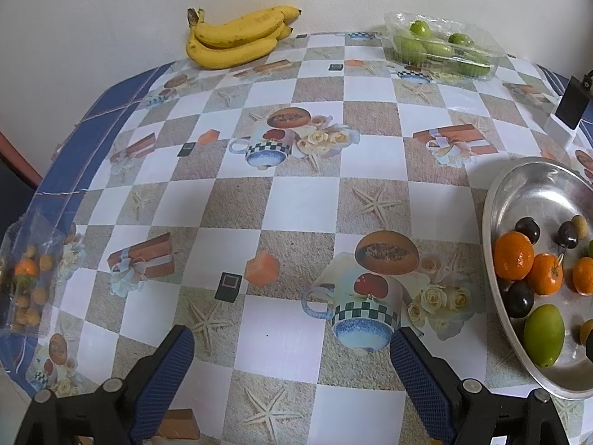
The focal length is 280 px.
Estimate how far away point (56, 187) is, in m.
0.383
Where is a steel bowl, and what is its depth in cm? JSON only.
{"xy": [515, 199], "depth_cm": 19.9}
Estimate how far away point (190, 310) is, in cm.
22.5
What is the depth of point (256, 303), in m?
0.216
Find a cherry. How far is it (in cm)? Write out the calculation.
Location: (370, 284)
Edges: (354, 282), (388, 288)
Size in the image = √((388 - 354)² + (288 - 282)²) = 35 px
True size ≈ 2.7 cm
Distance from the camera = focal length · true size / size in the image = 280 · 2.7 / 35 = 21.6 cm
